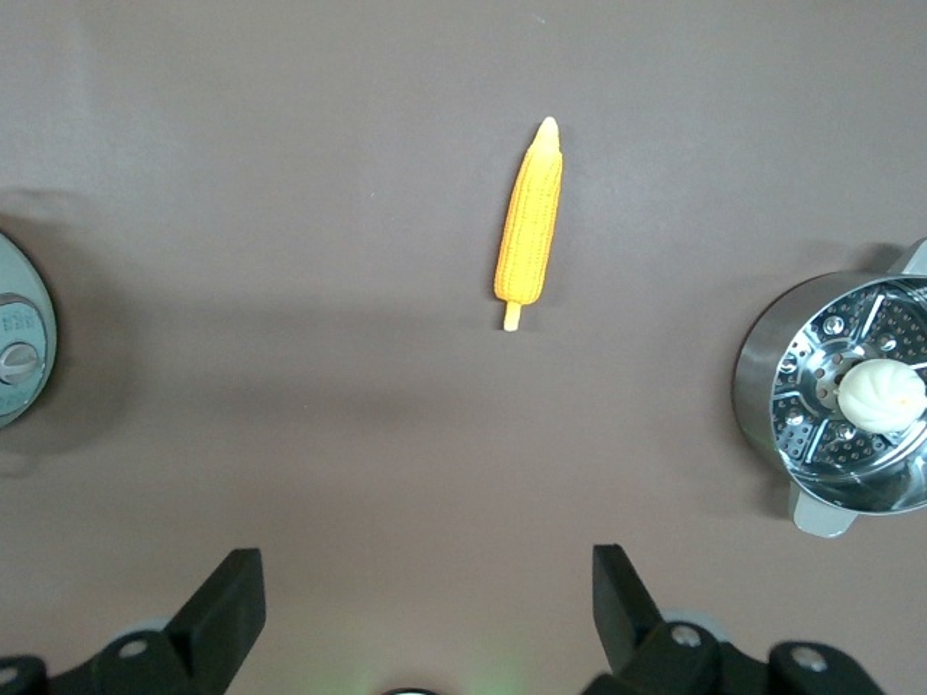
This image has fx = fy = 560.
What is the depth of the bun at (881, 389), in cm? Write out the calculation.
True size ≈ 7.5 cm
Edges: (881, 359), (881, 433)
Apparent size = 433 − 359 = 74 px
Depth = focal length × true size ÷ apparent size = 560 × 7.5 ÷ 74 = 56.8 cm
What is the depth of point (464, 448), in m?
0.620
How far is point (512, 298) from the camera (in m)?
0.553
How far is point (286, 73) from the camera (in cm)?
54.5
